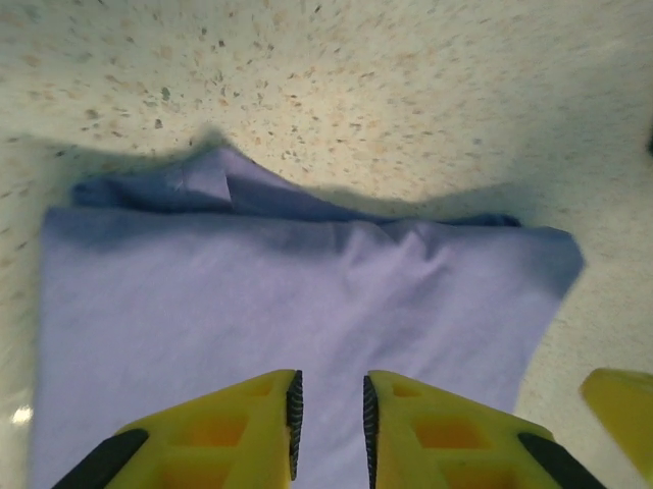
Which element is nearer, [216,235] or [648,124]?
[216,235]

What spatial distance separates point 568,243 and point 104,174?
0.962ft

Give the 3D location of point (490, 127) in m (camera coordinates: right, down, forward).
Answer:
(0.096, -0.068, 0.231)

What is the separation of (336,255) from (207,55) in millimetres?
103

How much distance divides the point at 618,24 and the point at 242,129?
26.5cm

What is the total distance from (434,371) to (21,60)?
257mm

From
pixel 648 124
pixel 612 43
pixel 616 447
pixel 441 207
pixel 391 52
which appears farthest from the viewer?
pixel 616 447

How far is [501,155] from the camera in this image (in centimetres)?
24.2

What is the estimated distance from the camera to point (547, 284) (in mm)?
288

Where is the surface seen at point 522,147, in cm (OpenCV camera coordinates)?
(12.4, -6.1, 24.9)

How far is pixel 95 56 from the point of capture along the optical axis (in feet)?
0.45

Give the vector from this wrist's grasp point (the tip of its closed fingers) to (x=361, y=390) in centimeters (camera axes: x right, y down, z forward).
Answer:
(1.9, 5.2, 13.9)

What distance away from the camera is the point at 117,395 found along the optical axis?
6.42 inches

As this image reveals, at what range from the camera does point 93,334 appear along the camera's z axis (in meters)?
0.15

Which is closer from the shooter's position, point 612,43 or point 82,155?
point 82,155

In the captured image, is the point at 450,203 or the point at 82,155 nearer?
the point at 82,155

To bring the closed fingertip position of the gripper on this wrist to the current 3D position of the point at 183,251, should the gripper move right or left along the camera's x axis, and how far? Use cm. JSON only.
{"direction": "left", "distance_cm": 5.6}

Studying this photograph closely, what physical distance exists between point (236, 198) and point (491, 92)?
0.517 ft

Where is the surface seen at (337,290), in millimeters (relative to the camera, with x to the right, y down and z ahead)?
(5, 24, 204)

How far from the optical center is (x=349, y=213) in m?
0.20

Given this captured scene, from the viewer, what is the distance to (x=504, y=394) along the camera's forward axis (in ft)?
0.95

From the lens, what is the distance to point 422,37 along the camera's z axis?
19.5 cm

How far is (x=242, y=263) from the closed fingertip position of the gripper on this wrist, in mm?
86

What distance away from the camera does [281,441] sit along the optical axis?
6.5 centimetres

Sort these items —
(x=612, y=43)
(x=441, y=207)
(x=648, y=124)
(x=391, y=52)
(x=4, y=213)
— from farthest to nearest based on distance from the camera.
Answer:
1. (x=648, y=124)
2. (x=612, y=43)
3. (x=441, y=207)
4. (x=391, y=52)
5. (x=4, y=213)

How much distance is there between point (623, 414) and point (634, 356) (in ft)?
1.09

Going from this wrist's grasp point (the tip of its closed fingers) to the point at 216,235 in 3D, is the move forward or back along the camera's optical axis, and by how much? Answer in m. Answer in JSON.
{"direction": "forward", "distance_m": 0.063}
